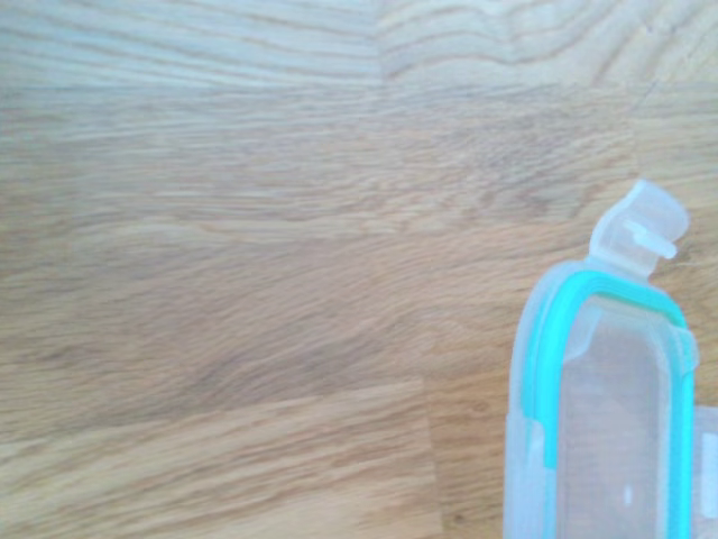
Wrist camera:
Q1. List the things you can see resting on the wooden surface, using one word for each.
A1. Lid

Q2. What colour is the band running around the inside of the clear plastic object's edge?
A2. The band is bright turquoise.

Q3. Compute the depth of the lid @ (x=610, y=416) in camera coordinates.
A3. approximately 24.2cm

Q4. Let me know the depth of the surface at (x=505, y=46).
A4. approximately 24.8cm

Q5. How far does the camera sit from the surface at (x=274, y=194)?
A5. approximately 21.7cm

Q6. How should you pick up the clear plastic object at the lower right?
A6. Grip it gently by its rim, avoiding the thin hinged flaps that could bend or snap.

